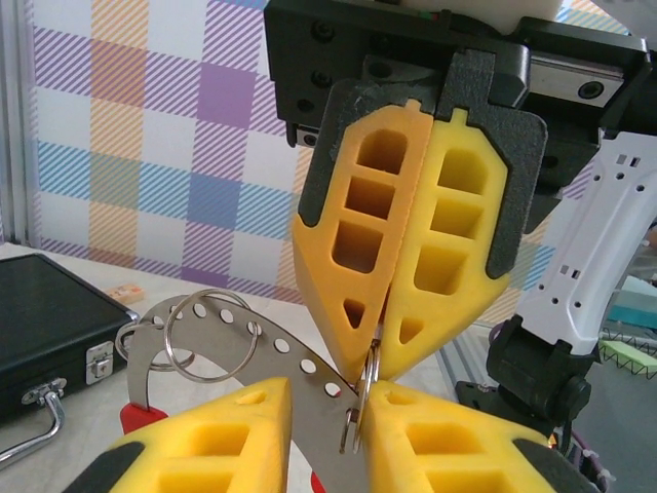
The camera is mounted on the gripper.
depth separation the surface at x=467, y=258 to the surface at x=278, y=296 (mm) = 662
the surface at x=407, y=139 range from camera (mm) = 93
front-most of the surface at x=486, y=350, the surface at x=530, y=146 = surface at x=530, y=146
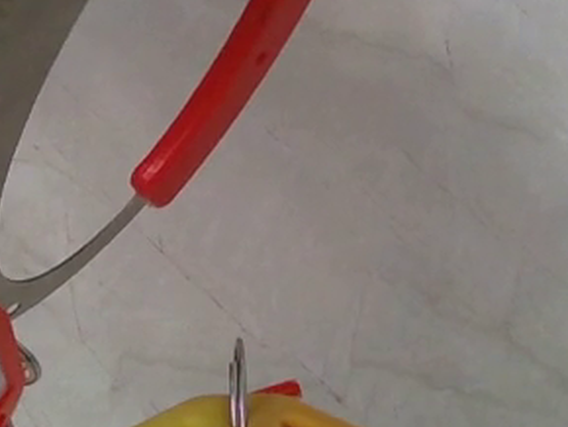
depth separation the surface at x=73, y=326 to the surface at x=359, y=108 (mm) = 75
the surface at x=563, y=226 range from camera (mm) = 376
front-most of the surface at x=298, y=361, the surface at x=122, y=69 = surface at x=298, y=361
